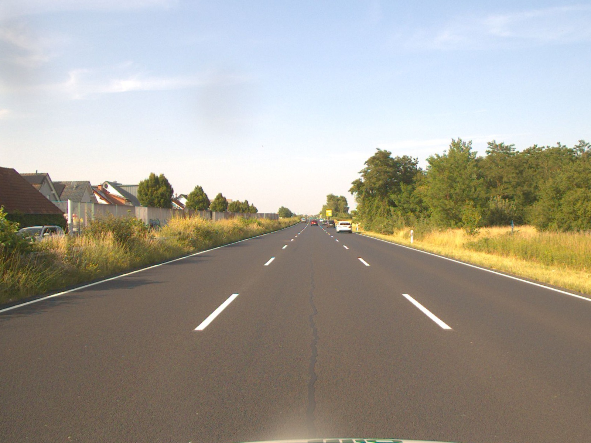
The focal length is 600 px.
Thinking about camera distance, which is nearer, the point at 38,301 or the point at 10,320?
the point at 10,320

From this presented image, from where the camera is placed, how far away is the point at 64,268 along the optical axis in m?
14.4

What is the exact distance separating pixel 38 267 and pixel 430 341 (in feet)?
30.7

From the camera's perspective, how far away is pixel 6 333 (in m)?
8.24

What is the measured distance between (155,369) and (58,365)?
3.71ft

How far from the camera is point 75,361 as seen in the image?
6.57 metres

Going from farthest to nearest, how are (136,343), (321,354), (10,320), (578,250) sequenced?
(578,250) → (10,320) → (136,343) → (321,354)

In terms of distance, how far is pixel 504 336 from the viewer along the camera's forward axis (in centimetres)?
782

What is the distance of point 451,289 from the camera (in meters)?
13.3

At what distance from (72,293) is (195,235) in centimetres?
1844

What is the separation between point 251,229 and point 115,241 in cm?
4103

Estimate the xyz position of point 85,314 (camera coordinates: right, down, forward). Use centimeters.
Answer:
(-340, 144, 983)

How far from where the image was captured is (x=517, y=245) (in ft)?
99.7

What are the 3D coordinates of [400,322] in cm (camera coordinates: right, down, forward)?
(157, 144, 886)

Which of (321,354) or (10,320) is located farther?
(10,320)

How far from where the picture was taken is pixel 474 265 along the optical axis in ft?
66.4

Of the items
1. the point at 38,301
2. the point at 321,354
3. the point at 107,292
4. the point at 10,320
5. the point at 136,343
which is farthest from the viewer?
the point at 107,292

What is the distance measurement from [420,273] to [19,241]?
34.5ft

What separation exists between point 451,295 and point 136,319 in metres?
6.22

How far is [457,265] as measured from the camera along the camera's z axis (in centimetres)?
2023

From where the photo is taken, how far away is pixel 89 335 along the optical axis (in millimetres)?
8130

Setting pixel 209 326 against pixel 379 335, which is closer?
pixel 379 335

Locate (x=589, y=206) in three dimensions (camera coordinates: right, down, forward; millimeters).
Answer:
(25406, -1208, 50465)
